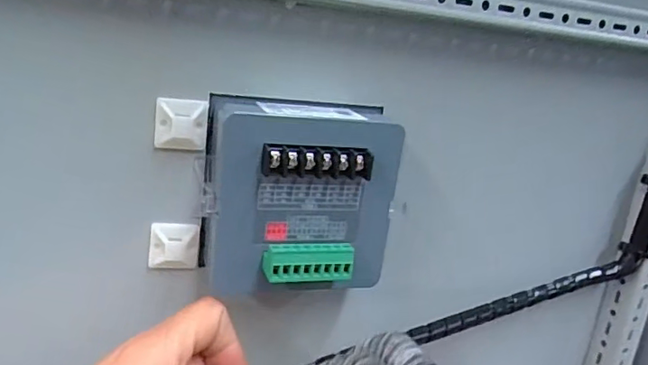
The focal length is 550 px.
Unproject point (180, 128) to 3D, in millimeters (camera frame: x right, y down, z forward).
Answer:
(-68, -26, 262)

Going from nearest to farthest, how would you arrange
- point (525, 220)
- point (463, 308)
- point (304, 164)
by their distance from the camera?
point (304, 164), point (463, 308), point (525, 220)

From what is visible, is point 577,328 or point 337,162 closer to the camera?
point 337,162

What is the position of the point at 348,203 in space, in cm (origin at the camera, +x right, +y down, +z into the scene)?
(1.3, 1.1, 27.6)

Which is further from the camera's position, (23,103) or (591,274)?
(591,274)

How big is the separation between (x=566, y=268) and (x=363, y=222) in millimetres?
176

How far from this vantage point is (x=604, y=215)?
37.7cm

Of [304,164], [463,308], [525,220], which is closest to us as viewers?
[304,164]

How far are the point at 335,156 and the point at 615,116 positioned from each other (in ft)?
0.730

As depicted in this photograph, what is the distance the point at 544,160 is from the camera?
38.8 cm

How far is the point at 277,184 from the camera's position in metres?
0.261

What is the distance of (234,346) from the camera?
266 millimetres

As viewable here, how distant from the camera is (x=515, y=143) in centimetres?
39.2

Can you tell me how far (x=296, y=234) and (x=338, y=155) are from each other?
0.045 meters

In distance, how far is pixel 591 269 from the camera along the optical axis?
1.219 feet

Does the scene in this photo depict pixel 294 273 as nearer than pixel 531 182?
Yes

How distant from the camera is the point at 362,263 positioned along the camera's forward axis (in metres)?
0.290

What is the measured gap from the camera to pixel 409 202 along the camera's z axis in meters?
0.385

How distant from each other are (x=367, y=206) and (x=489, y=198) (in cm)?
14.9

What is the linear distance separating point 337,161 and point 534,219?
19.7 cm

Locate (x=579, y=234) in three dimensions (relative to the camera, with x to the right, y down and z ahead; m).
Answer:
(0.178, 0.036, 0.381)

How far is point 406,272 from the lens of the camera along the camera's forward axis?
358 millimetres
